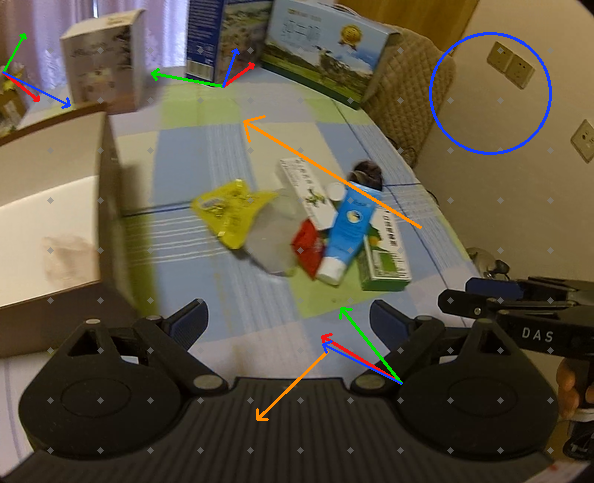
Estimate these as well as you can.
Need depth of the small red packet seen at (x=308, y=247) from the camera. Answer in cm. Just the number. 28.5
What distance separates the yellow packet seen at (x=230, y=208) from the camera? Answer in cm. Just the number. 31.0
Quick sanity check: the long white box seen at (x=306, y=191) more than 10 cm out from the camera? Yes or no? Yes.
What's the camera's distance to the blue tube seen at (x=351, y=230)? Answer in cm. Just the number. 32.3
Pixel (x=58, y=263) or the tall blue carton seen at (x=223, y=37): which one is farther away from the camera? tall blue carton seen at (x=223, y=37)
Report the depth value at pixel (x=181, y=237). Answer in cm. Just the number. 30.6
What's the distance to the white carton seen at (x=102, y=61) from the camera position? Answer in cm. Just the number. 30.5
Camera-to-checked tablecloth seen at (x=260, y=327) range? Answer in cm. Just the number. 26.6
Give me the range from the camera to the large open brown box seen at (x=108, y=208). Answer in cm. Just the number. 20.7
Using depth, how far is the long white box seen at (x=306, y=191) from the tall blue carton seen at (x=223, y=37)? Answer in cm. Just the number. 36.2
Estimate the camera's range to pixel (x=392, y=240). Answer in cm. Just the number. 33.0
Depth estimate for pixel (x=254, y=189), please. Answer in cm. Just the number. 36.9
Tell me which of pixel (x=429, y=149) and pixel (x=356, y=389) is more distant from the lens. pixel (x=429, y=149)
